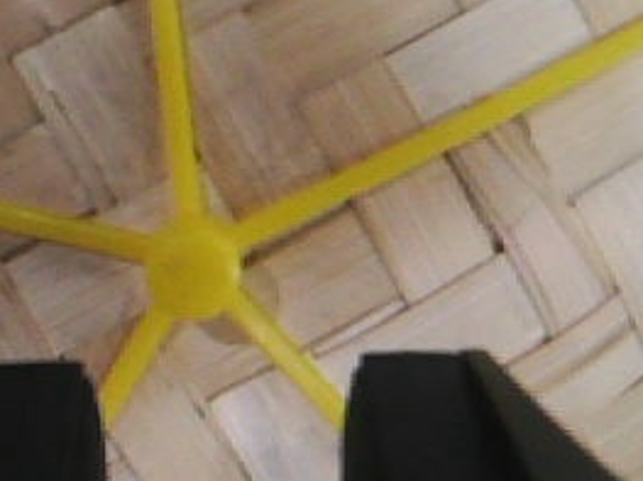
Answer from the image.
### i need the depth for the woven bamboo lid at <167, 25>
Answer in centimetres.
I'd say 17.7 centimetres.

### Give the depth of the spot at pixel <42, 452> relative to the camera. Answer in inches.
I'd estimate 3.8 inches.

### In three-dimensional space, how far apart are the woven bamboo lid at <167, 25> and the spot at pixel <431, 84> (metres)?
Straight line: 0.041 metres.

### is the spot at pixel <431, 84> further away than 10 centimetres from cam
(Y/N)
Y

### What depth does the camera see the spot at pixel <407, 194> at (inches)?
The camera is 7.3 inches from the spot at pixel <407, 194>.

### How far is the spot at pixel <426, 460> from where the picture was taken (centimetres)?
Looks like 9.8 centimetres.

